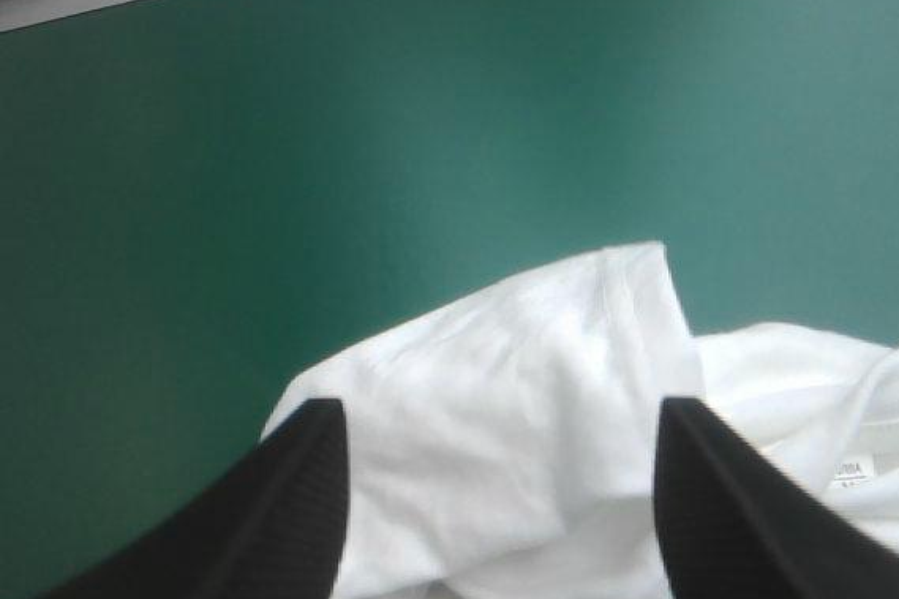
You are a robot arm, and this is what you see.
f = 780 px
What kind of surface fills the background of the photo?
The background is a smooth, plain green surface.
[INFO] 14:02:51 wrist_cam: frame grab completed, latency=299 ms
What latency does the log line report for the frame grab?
299 ms
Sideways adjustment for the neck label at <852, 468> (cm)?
10.7 cm to the right
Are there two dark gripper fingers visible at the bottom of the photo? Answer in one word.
Yes
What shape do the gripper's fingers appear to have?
They look like dark wedges that narrow towards their tips.
